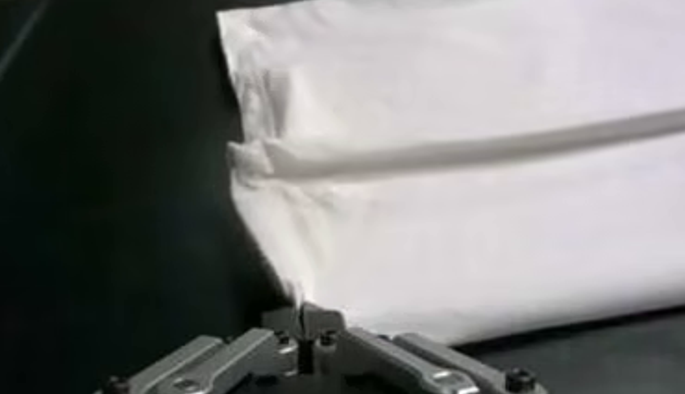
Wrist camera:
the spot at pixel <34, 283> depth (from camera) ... 26.4 cm
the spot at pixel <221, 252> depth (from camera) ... 27.6 cm
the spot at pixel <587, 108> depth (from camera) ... 32.8 cm
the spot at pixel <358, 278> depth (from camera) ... 26.5 cm
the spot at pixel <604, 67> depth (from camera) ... 36.3 cm
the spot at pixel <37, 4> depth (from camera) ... 52.0 cm
